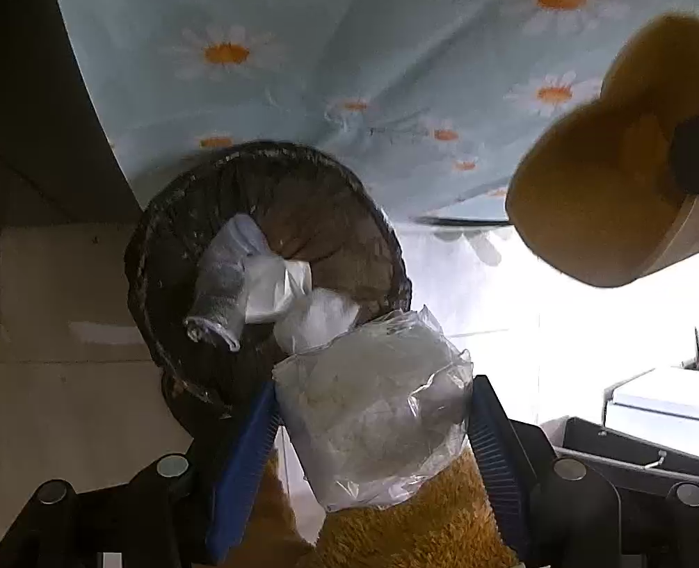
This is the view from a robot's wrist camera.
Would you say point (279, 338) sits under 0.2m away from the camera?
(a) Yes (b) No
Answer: (b)
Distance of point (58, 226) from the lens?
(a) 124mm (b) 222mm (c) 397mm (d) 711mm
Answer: (d)
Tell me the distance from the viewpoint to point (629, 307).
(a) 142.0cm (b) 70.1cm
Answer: (a)
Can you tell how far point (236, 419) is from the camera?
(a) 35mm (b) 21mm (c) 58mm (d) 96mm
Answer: (d)
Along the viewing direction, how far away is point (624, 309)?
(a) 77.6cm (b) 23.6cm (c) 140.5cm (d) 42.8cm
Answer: (c)
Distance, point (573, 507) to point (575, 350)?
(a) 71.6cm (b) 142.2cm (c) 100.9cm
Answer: (b)
